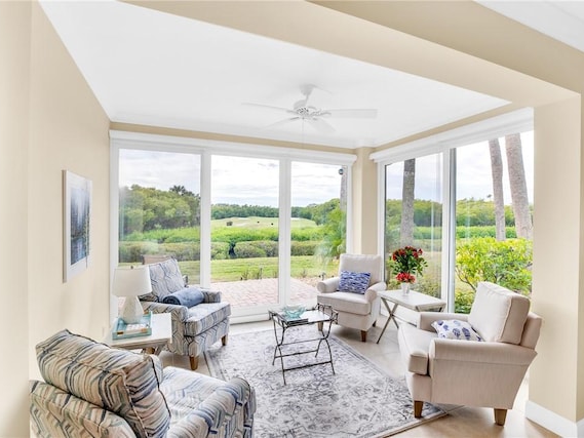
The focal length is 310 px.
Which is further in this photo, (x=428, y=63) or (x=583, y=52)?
(x=583, y=52)

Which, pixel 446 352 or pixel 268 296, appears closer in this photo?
pixel 446 352

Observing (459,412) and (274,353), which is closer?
(459,412)

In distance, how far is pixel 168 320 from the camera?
109 inches

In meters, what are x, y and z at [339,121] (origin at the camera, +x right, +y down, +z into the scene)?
(0.61, -1.26, 4.00)

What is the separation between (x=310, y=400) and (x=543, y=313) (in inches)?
74.9

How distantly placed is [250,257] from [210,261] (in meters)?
0.59

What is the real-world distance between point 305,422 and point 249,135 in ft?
11.4

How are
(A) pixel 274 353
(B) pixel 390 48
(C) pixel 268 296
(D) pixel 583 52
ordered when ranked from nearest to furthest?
1. (B) pixel 390 48
2. (D) pixel 583 52
3. (A) pixel 274 353
4. (C) pixel 268 296

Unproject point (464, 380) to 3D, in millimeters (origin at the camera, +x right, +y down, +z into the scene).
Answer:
(1213, 1133, 2192)

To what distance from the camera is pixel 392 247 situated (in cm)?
481

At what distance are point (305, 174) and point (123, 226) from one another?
2.66 m

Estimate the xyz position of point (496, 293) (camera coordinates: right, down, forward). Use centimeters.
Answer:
(159, 58, 243)

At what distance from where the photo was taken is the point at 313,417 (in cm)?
233

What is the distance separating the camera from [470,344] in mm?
2171

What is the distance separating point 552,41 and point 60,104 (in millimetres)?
3205

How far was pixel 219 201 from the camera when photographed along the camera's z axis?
438 cm

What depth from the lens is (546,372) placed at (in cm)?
230

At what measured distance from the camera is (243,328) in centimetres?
420

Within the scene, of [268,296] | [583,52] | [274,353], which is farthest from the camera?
[268,296]

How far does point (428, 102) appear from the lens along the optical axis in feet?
10.8

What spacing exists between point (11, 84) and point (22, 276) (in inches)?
27.3

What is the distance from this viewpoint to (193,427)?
1.40 metres
